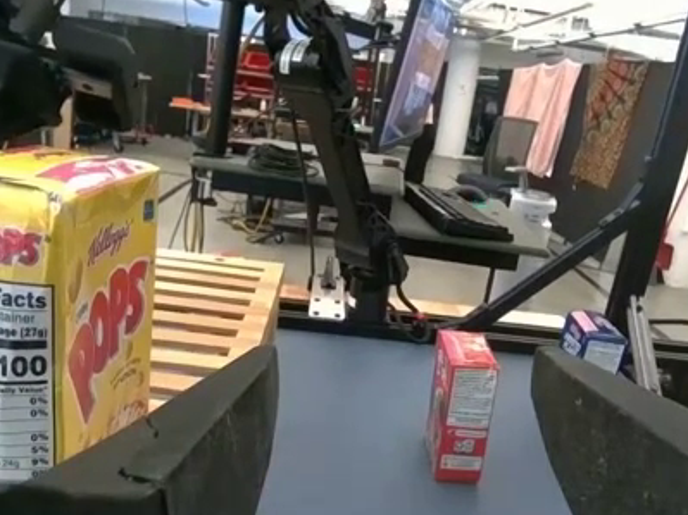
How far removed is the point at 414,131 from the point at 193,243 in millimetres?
598

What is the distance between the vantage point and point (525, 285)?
0.76 metres

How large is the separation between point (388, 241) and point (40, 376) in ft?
2.06

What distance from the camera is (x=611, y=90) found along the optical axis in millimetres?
4489

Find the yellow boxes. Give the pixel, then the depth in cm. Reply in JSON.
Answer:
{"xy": [26, 302], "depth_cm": 12.8}

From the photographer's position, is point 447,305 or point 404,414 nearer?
point 404,414

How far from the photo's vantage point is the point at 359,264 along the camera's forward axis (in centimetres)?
74.6

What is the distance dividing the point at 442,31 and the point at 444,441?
39.66 inches

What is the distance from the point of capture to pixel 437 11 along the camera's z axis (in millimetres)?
1096

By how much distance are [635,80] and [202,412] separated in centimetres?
483.8

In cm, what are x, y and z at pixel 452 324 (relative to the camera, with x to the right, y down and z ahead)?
(15.4, 9.6, 78.7)

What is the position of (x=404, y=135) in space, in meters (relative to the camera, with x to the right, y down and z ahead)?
(0.129, -0.260, 1.195)

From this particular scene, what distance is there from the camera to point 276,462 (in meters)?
0.49

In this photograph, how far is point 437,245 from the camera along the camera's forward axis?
45.37 inches

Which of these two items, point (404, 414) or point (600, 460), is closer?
point (600, 460)

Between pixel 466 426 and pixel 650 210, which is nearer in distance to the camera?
pixel 466 426

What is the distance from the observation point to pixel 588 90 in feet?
15.96

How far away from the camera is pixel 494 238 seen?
1163mm
